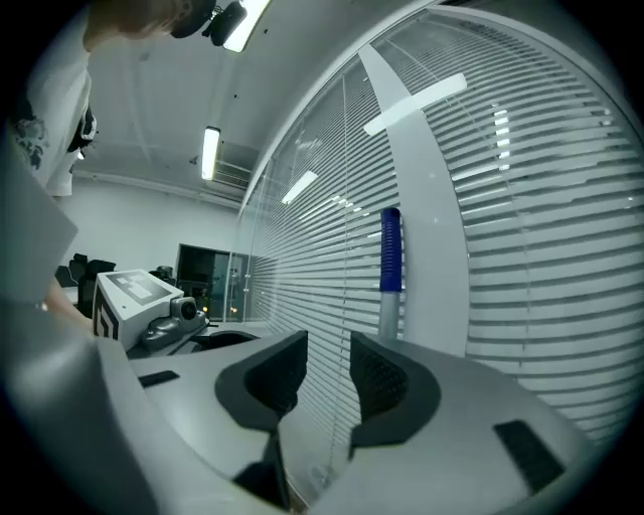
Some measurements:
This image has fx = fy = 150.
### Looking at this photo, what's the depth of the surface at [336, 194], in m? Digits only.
0.427

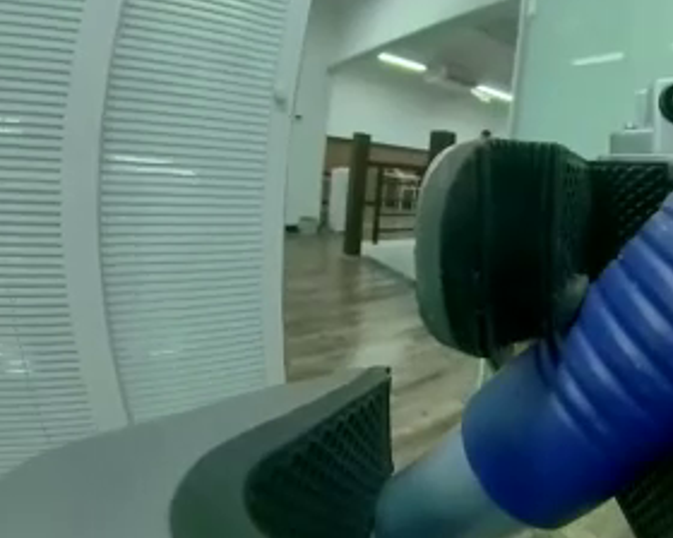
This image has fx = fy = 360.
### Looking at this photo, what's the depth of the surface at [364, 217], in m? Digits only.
4.633

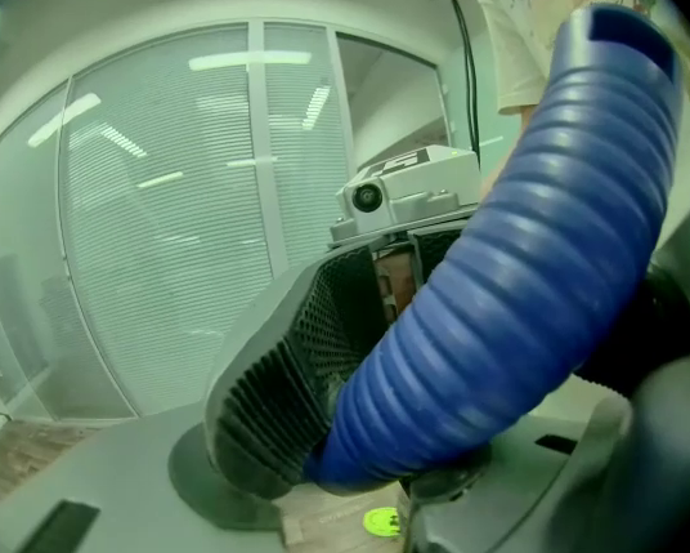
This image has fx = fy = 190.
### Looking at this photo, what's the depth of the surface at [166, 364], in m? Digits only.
0.818

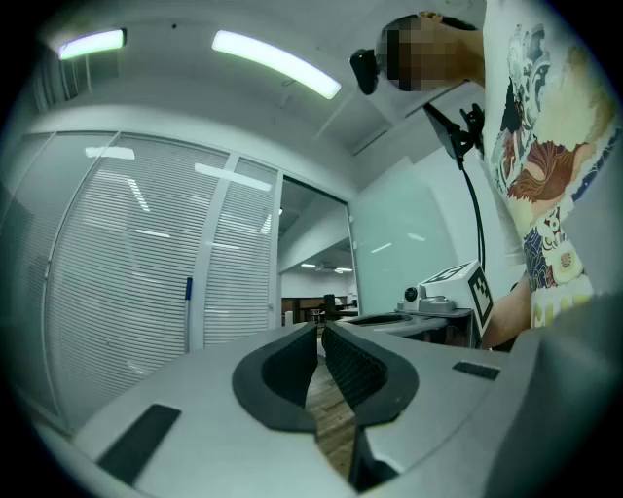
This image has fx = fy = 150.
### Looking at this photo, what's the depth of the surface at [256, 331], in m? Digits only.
0.861

